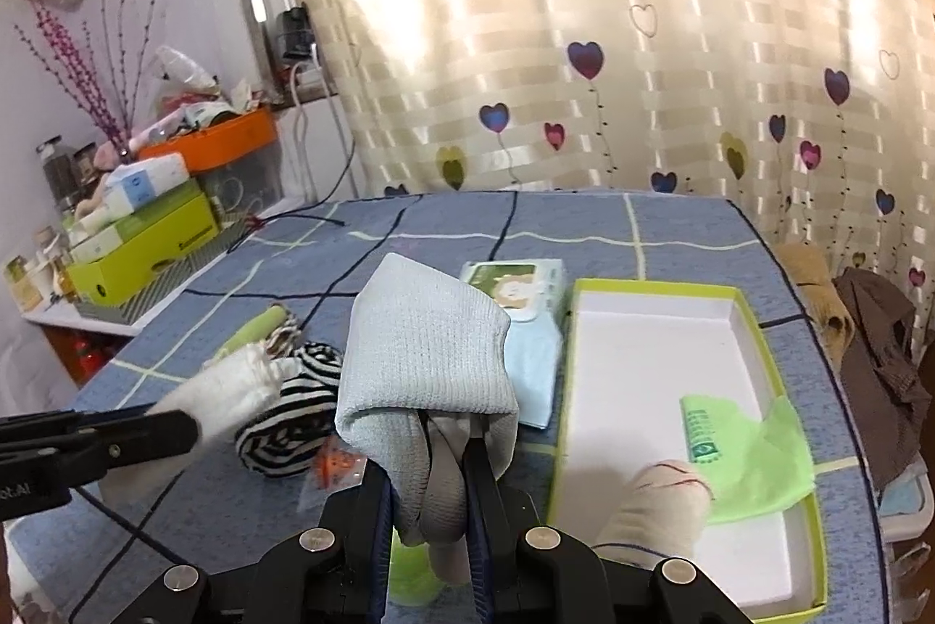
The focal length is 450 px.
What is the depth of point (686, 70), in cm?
49.2
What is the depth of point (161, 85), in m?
0.697
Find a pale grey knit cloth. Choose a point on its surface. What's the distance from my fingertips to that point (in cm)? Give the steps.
Where the fingertips would meet: pixel (426, 460), depth ~ 12.9 cm
Pale grey knit cloth: pixel (425, 337), depth ~ 11.5 cm
Ahead = object depth - fingertip depth = 11.5 - 12.9 = -1.4 cm
Right of the fingertips ~ 0.0 cm
Down from the fingertips ~ -3.7 cm
Total distance = sqrt(ahead**2 + right**2 + down**2) = sqrt((-1.4)**2 + 0.0**2 + (-3.7)**2) = 4.0 cm
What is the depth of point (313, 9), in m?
0.563
